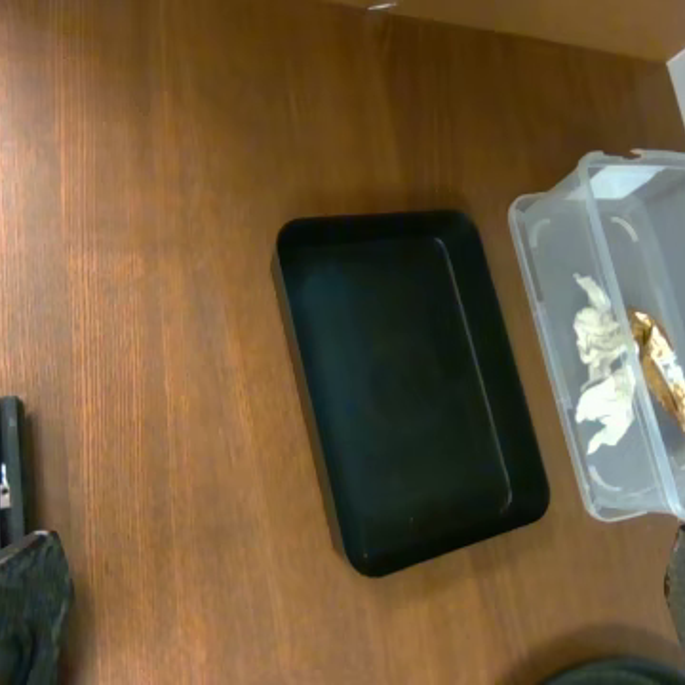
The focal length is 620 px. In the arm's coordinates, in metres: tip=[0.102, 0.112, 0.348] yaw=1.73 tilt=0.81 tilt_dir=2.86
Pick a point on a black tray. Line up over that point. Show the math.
Black tray: at (417, 415)
Spot straight below the gripper: (154, 515)
Offset right in the image ≈ 0.200 m
Offset up in the image ≈ 0.080 m
Image right, in the arm's axes = (cos(yaw), sin(yaw)) = (cos(1.73), sin(1.73)) = (-0.159, 0.987)
Image up, in the arm's axes = (-sin(yaw), cos(yaw)) = (-0.987, -0.159)
Move = offset right × image right + offset up × image up = 0.200 × (-0.159, 0.987) + 0.080 × (-0.987, -0.159) = (-0.111, 0.185) m
Target = tip + move = (0.102, 0.112) + (-0.111, 0.185) = (-0.009, 0.297) m
Distance to move = √((-0.111)² + 0.185²) = 0.216 m
Lined up before the move (within 0.02 m)? 0.216 ≥ 0.02, so no
